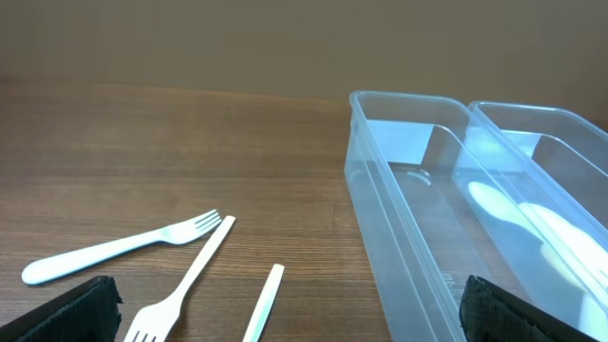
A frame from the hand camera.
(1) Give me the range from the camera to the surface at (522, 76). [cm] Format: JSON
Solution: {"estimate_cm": 62.9}
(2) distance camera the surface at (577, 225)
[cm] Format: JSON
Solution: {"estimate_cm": 26.5}
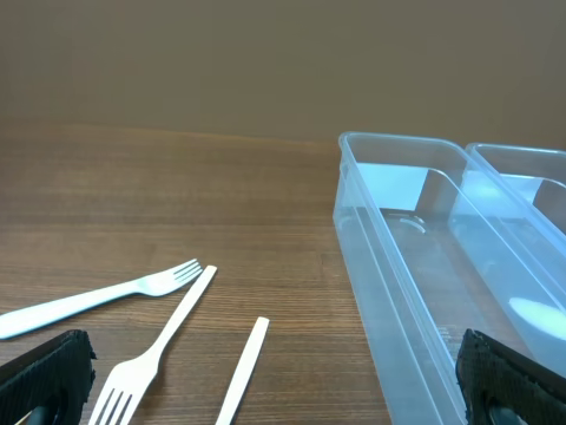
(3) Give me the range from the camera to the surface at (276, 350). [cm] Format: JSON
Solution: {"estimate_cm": 29.0}
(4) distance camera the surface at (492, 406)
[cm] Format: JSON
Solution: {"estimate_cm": 8.3}
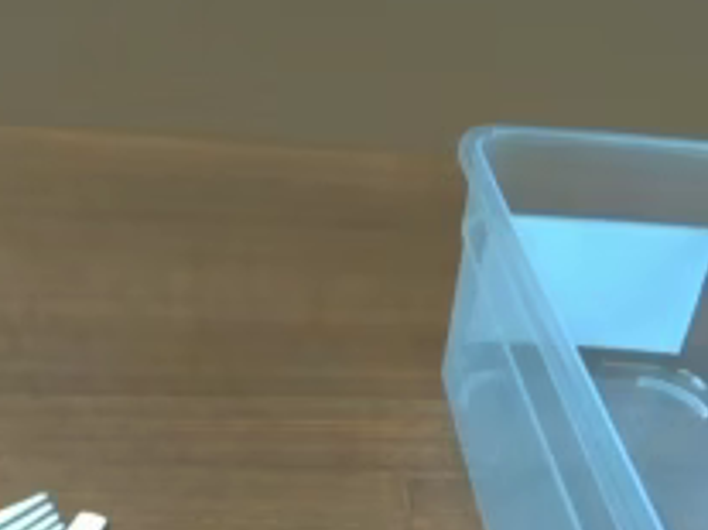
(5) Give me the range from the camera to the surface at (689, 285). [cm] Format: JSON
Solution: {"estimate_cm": 44.9}
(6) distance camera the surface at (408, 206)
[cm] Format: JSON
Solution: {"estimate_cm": 58.0}
